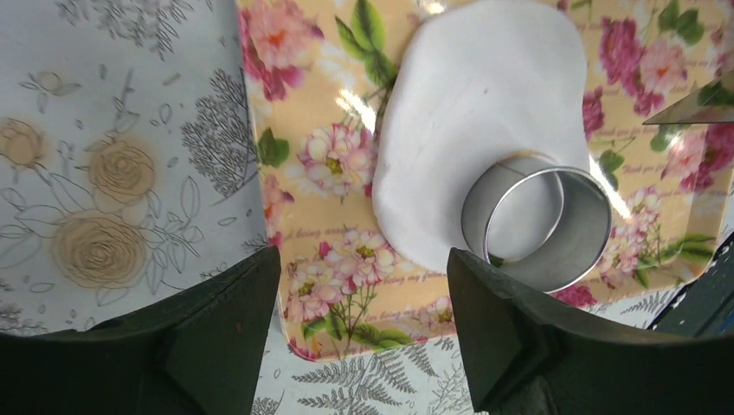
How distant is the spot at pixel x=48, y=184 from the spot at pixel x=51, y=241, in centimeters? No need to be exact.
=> about 3 centimeters
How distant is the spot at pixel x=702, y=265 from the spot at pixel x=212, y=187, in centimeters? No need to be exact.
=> about 32 centimeters
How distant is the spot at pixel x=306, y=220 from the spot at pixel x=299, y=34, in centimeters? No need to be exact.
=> about 9 centimeters
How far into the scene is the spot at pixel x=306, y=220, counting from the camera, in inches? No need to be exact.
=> about 8 inches
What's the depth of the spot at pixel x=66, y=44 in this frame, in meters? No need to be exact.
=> about 0.15 meters
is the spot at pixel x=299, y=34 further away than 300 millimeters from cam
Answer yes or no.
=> no
